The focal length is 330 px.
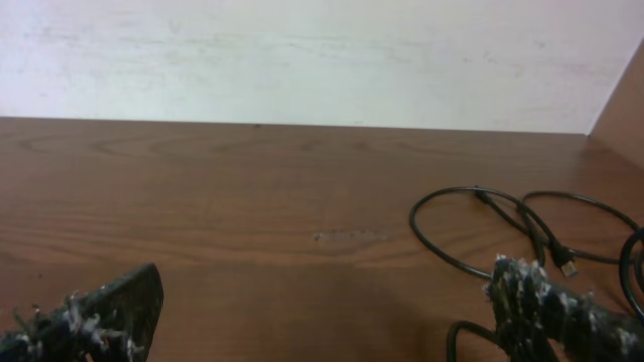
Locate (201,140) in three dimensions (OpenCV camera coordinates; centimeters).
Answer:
(-19.5, -6.5, 54.1)

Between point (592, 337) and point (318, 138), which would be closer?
point (592, 337)

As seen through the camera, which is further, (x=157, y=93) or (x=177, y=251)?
(x=157, y=93)

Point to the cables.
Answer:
(413, 221)

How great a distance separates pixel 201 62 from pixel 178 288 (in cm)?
39.9

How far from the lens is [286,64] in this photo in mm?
556

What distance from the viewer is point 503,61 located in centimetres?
56.5

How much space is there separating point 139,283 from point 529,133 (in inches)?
28.41

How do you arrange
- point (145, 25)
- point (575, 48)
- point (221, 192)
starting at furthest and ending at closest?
point (575, 48) > point (145, 25) > point (221, 192)

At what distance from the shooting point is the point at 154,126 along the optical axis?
1.897ft

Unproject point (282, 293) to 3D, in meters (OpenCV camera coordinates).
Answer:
(-0.033, 0.102, 0.292)

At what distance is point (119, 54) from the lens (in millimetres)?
540

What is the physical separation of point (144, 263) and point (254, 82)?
364 millimetres

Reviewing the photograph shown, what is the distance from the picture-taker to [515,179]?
18.88 inches

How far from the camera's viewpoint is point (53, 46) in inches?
20.91

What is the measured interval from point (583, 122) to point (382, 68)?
41.5 centimetres

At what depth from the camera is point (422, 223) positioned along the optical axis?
0.383m

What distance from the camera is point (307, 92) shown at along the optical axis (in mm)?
582
